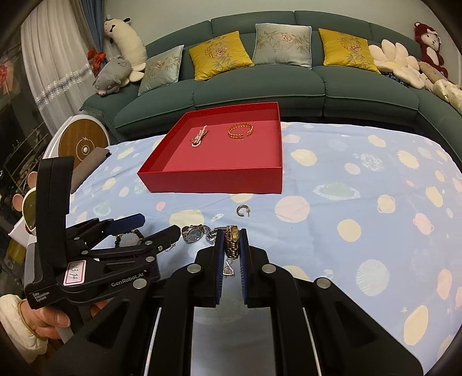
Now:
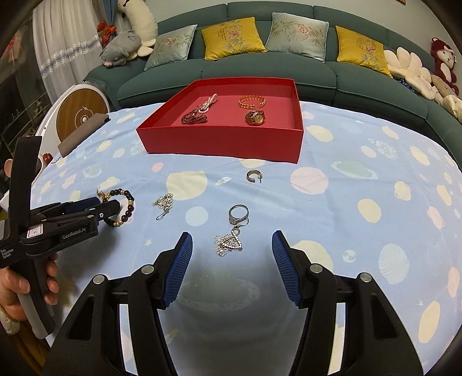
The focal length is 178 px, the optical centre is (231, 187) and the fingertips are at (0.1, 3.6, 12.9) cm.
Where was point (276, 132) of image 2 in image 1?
[258, 171]
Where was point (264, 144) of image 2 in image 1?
[250, 180]
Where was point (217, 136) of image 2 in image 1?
[208, 178]
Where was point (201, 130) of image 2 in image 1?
[194, 173]
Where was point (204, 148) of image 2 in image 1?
[199, 187]
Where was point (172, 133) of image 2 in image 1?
[169, 176]
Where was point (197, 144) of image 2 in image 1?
[192, 183]
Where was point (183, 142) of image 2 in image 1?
[180, 182]
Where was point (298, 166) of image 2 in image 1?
[282, 196]
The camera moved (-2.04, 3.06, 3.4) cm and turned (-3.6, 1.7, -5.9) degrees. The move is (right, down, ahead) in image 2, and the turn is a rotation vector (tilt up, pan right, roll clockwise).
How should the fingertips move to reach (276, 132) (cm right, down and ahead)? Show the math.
Match in image 1: (258, 171)
Lens distortion: too large to triangulate
Depth by eye ≈ 19.0 cm
Right of the camera ≈ 5.1 cm
Down from the camera ≈ -6.2 cm
From the fingertips = (right, down, depth) - fingertips = (5.1, -6.2, 19.0) - (0.1, 3.6, 12.9) = (5.0, -9.8, 6.1) cm
Between the fingers? no
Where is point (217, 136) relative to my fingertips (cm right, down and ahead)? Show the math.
Match in image 1: (208, 178)
Lens distortion: small
Corrected for the turn = (208, 178) rotated by (3.6, -1.7, 5.9) degrees = (204, 164)
Disparity in y = 164 - 136 = 28 px
Pixels from centre = 164 - 187 = -23 px
Depth = (focal length × move down - pixels from centre × move ahead) / disparity = (178 × 3.06 - (-23) × 3.4) / 28 = (544.68 - (-78.2)) / 28 = 622.88 / 28 = 22.2 cm
Right of the camera = (x - centre x) × depth / focal length = (217 - 231) × 22.2 / 178 = -1.7 cm
Down from the camera = (y - centre y) × depth / focal length = (136 - 187) × 22.2 / 178 = -6.4 cm
From the fingertips = (right, down, depth) - fingertips = (-1.7, -6.4, 22.2) - (0.1, 3.6, 12.9) = (-1.8, -10.0, 9.3) cm
Between the fingers? no
